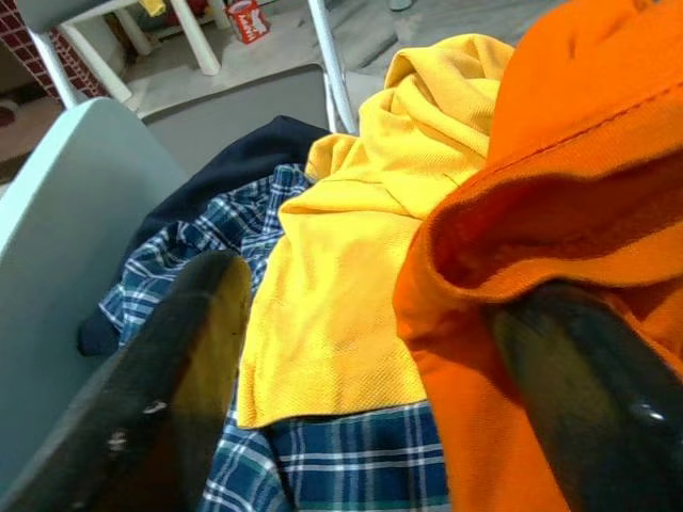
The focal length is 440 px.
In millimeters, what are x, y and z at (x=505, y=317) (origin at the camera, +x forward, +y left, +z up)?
(87, -32, -12)

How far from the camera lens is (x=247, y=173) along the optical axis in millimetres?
269

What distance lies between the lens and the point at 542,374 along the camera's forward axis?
0.077 metres

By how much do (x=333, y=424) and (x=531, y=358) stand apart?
0.270 ft

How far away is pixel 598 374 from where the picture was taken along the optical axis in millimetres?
64

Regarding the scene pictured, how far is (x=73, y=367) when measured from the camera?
224 millimetres

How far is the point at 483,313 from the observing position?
3.81 inches

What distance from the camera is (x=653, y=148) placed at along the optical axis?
0.077 metres

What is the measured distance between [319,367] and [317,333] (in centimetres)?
1.5

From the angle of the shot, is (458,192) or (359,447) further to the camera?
(359,447)

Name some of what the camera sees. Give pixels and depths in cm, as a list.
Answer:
- blue plaid shirt (321, 460): 13.8 cm

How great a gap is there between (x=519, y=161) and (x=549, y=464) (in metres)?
0.057

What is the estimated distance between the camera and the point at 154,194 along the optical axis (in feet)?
1.073

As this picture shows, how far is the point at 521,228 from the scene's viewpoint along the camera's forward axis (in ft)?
0.299

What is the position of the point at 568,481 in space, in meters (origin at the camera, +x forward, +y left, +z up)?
(0.073, -0.037, -0.038)

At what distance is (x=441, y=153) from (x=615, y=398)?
154mm

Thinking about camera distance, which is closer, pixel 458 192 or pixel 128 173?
pixel 458 192

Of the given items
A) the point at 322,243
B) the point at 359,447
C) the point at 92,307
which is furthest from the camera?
the point at 92,307
